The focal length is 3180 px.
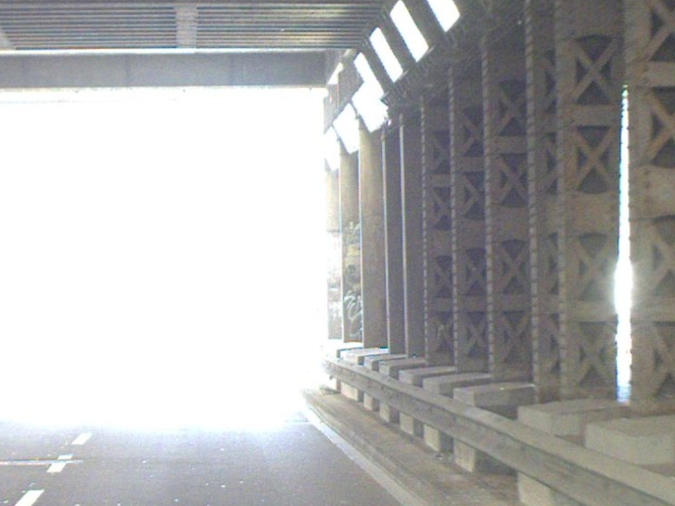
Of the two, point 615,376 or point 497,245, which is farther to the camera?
point 497,245

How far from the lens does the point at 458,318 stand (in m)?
33.7

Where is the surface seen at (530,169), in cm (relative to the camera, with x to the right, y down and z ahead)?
(162, -70, 2679)

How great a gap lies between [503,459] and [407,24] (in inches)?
452

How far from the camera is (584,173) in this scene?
70.9 feet

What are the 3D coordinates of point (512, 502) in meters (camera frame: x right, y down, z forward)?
(1.14, 1.62, 20.76)

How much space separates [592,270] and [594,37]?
1.56 meters

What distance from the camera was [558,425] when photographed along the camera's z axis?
65.6 ft

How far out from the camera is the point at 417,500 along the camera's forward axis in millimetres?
23824

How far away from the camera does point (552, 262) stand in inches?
1054

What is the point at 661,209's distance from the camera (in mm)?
18064

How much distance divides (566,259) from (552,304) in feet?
11.6

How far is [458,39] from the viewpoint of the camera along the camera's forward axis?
31.3 metres

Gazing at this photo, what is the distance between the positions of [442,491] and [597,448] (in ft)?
19.8

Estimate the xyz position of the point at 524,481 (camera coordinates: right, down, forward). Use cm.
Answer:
(137, 166, 2333)

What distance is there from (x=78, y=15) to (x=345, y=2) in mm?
3546

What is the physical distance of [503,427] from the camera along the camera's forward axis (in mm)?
23919

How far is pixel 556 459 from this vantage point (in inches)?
783

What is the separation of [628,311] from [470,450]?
6.18 metres
